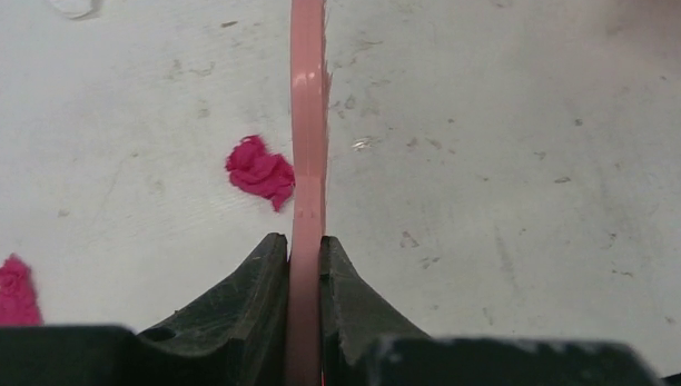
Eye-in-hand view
**So how far away from us is the brush at (306, 117) in this picture? (in millimetres)**
Roughly 145 mm from the viewpoint.

**Estimate how far from the lens the surface at (150, 229) is. (in millimetres)**
Somewhere near 359 mm.

**Camera distance of the surface at (61, 377)? (in millimetres)**
It's roughly 32 mm from the lens.

